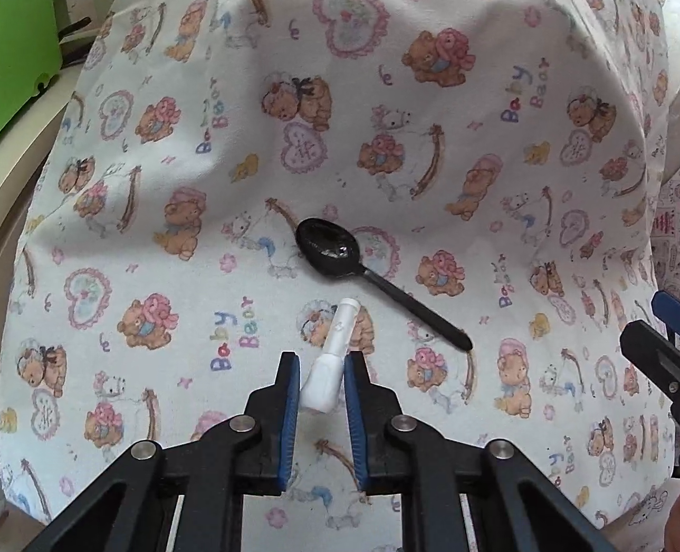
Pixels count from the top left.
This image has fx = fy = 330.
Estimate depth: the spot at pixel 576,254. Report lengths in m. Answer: about 0.221m
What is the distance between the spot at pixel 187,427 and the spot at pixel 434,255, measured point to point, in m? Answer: about 0.167m
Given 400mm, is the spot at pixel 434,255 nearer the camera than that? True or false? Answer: true
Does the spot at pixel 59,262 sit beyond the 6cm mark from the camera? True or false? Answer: true
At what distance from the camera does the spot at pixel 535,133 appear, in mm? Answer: about 139mm
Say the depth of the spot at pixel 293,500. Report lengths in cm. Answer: about 11.9cm
